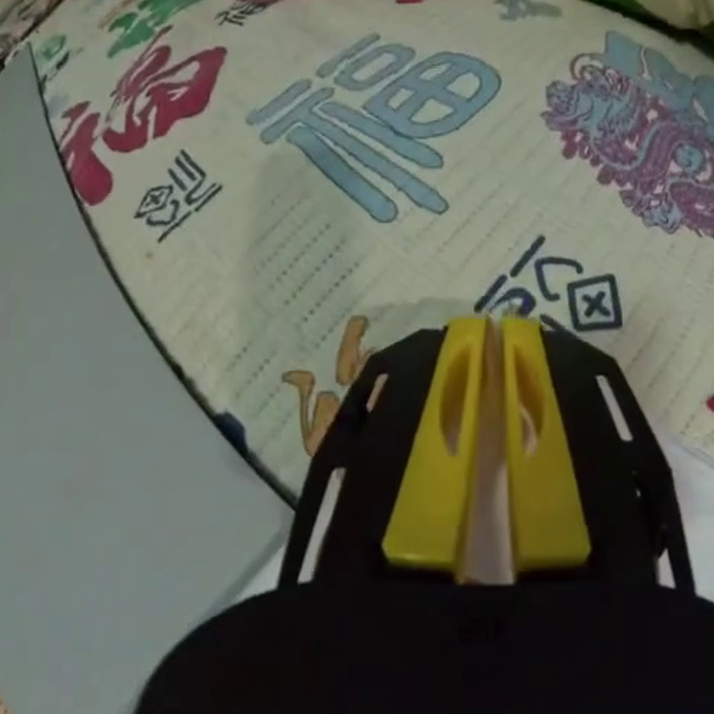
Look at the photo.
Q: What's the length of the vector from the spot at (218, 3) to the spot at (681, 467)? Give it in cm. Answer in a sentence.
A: Between the spot at (218, 3) and the spot at (681, 467), the distance is 68.5 centimeters.
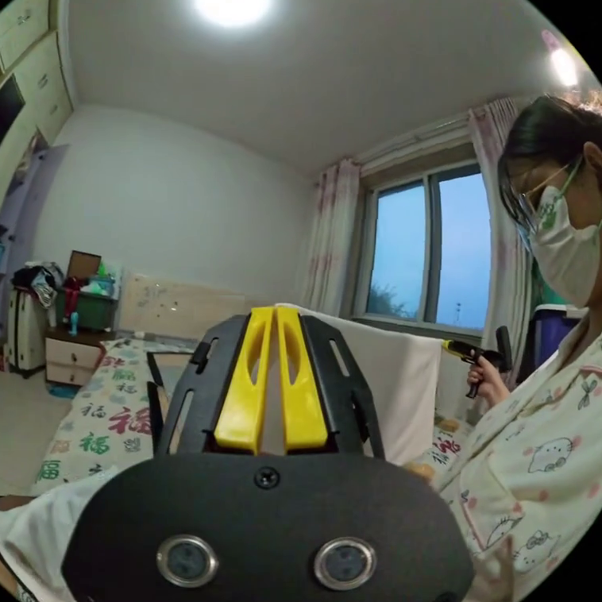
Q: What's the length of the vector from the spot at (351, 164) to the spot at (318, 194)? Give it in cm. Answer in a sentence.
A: Between the spot at (351, 164) and the spot at (318, 194), the distance is 73.8 centimeters.
